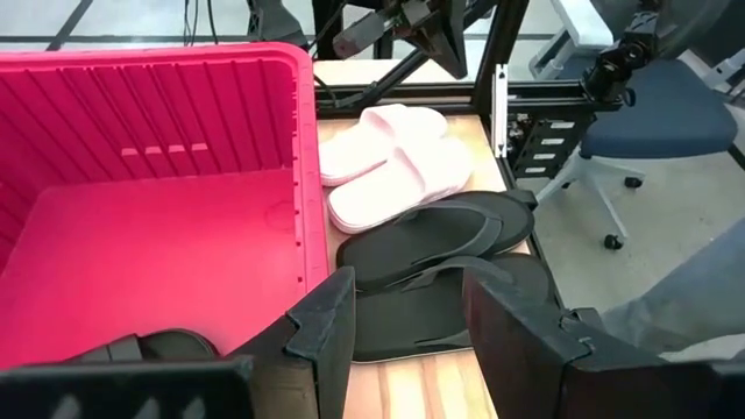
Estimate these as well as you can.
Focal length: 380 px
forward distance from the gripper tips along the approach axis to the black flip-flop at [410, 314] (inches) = 11
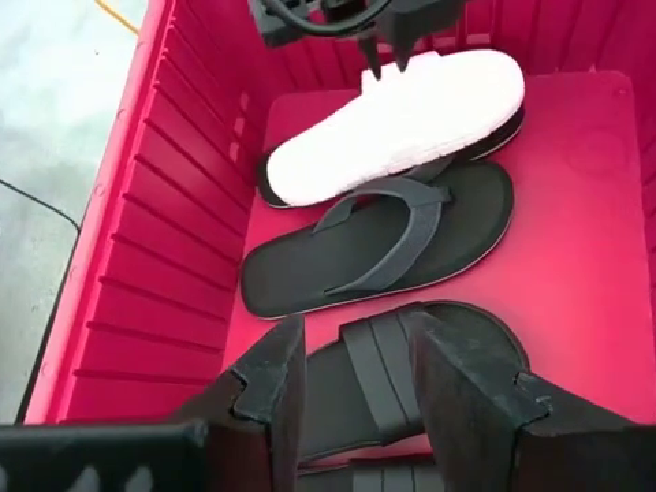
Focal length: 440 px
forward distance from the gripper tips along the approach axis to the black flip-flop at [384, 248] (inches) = 12
